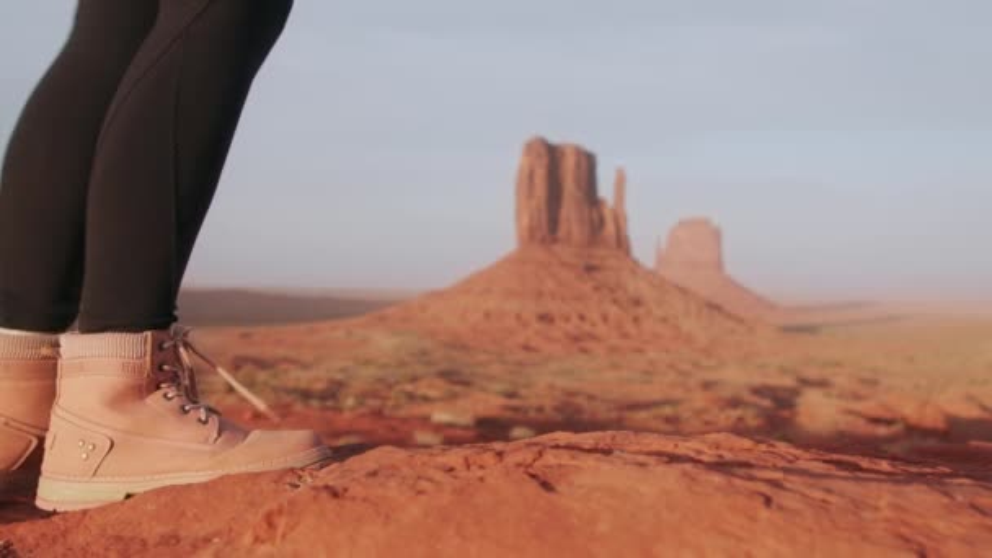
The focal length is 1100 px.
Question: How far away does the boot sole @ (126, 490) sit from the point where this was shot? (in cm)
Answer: Around 104.0 centimetres

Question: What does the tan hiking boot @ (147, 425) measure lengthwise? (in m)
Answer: Around 0.264 metres

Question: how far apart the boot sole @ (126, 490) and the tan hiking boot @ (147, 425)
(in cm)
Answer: Around 6.4 centimetres

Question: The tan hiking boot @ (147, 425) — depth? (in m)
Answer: Around 1.044 metres

